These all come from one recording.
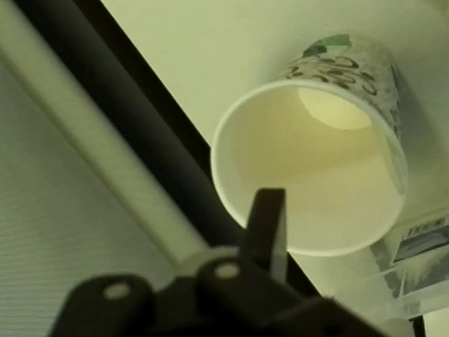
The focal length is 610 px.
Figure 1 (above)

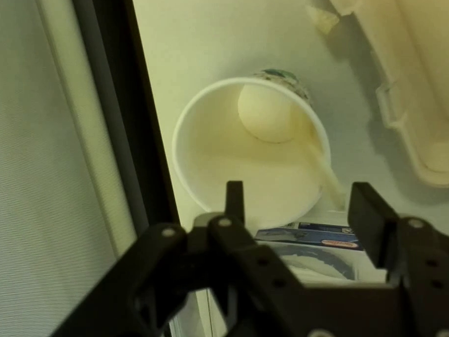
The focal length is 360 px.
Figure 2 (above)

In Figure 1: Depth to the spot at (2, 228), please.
About 15.3 in.
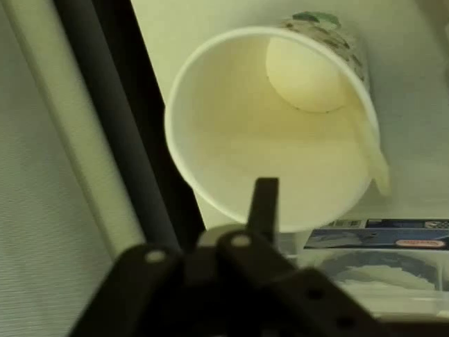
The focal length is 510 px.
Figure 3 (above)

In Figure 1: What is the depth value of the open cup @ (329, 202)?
Roughly 12.1 in.
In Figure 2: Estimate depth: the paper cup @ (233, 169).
Its depth is about 9.9 in.
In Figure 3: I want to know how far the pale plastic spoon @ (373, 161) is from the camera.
Around 7.6 in.
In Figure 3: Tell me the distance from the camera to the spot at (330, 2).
The spot at (330, 2) sits about 11.1 in away.
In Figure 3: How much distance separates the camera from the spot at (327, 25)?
The depth is 9.4 in.
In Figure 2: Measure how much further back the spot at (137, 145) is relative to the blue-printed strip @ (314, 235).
That's about 3.2 in.
